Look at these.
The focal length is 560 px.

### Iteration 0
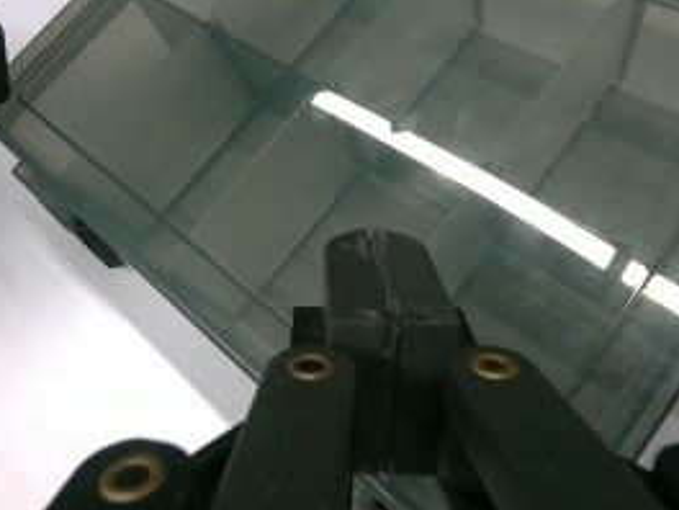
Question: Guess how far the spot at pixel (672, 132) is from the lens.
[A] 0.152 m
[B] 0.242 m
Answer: A

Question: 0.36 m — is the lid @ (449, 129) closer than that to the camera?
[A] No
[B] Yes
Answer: B

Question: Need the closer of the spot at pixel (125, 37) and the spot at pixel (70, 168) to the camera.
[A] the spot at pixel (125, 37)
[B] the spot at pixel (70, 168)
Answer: B


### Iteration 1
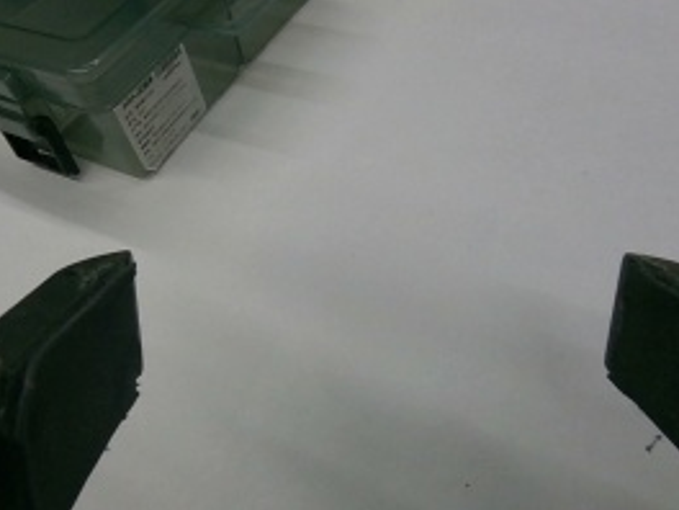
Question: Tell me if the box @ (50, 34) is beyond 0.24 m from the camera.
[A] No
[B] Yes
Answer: A

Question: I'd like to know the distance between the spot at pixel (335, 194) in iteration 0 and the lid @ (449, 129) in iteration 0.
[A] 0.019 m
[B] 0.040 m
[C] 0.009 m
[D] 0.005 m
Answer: B

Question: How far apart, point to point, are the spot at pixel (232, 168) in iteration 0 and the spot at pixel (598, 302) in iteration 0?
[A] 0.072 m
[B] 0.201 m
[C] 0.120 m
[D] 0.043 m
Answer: C

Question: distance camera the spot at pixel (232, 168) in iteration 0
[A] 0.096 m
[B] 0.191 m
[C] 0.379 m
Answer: B

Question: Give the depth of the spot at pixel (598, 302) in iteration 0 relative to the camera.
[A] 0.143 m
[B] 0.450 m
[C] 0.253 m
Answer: A

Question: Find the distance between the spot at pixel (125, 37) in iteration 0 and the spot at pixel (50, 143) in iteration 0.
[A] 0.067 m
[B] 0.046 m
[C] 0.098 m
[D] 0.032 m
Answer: B

